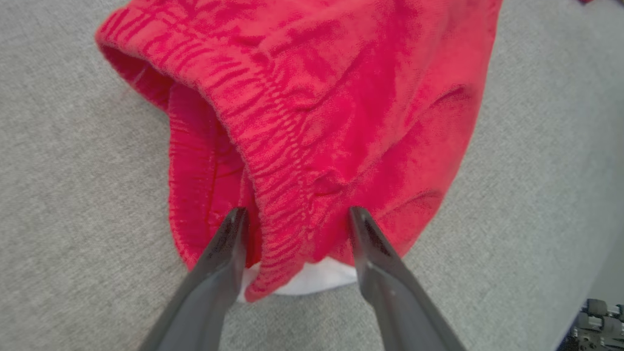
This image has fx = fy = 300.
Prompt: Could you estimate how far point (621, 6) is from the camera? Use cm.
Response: 30.1 cm

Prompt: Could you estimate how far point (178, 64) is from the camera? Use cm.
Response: 8.2 cm

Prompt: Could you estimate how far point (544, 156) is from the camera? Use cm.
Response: 18.4 cm

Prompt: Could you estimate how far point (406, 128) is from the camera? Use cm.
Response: 10.7 cm

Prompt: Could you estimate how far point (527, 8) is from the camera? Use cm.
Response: 23.9 cm

